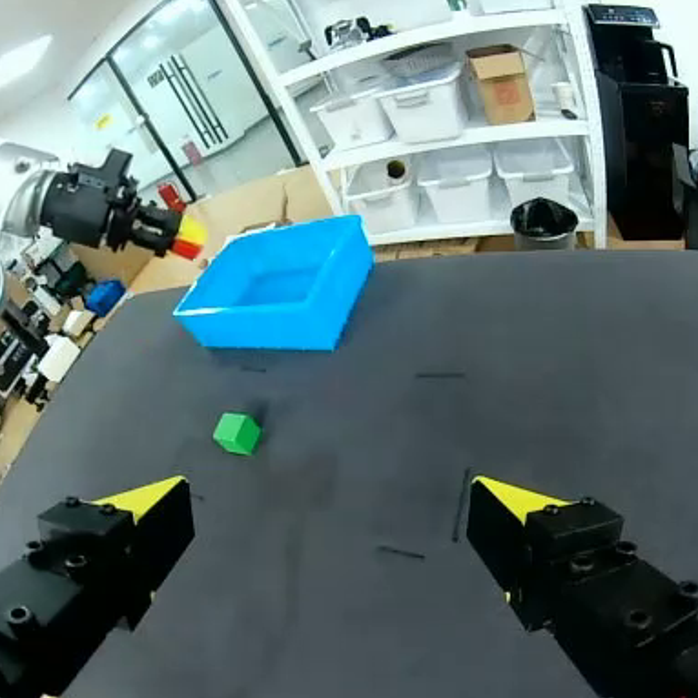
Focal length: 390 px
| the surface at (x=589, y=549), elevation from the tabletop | 0.184 metres |
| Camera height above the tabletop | 0.273 metres |
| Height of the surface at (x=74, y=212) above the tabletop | 0.263 metres |
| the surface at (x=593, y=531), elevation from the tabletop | 0.187 metres |
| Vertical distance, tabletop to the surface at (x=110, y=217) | 0.232 metres |
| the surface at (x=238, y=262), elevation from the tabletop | 0.042 metres |
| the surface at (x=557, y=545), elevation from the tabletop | 0.190 metres |
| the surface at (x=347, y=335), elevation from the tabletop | 0.000 metres |
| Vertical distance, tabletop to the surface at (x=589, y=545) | 0.185 metres |
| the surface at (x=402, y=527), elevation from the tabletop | 0.000 metres |
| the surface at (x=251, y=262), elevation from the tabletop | 0.028 metres |
